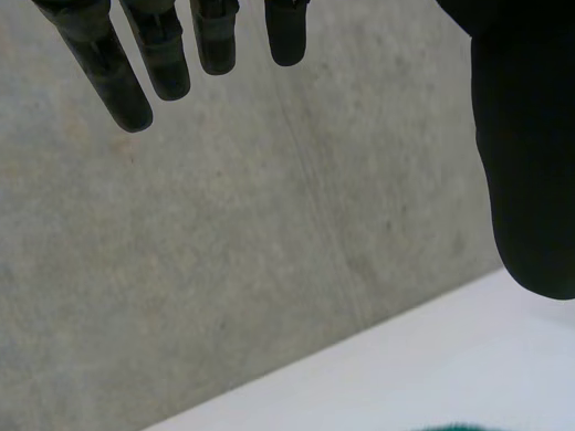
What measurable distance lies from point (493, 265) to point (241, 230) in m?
0.457

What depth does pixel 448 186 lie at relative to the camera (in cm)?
73.9

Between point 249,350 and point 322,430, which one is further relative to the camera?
point 249,350

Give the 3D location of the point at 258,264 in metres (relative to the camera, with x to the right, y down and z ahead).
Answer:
(-0.045, 0.076, 0.668)

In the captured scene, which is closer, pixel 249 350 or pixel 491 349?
pixel 491 349

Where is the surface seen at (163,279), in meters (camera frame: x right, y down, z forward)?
(-0.181, 0.093, 0.637)

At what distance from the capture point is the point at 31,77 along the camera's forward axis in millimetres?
587

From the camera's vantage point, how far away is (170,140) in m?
0.632

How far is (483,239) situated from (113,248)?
0.612 metres

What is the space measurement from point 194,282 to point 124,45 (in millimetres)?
350

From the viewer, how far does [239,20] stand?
0.647 metres

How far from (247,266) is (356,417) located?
0.892 feet

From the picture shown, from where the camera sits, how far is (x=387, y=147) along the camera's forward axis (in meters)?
0.710

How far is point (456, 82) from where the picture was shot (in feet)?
2.410

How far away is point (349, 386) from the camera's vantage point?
22.00 inches

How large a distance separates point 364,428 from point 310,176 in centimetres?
36.9

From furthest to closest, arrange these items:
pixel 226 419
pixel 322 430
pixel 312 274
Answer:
pixel 312 274 > pixel 226 419 > pixel 322 430

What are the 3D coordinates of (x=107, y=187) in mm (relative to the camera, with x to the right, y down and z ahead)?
(-251, -39, 615)

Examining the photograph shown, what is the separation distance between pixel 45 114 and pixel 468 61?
66.6 cm

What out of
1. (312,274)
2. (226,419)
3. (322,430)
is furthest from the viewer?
(312,274)

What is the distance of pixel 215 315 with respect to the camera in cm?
65.6

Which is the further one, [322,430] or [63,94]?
[63,94]

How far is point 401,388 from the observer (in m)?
0.516
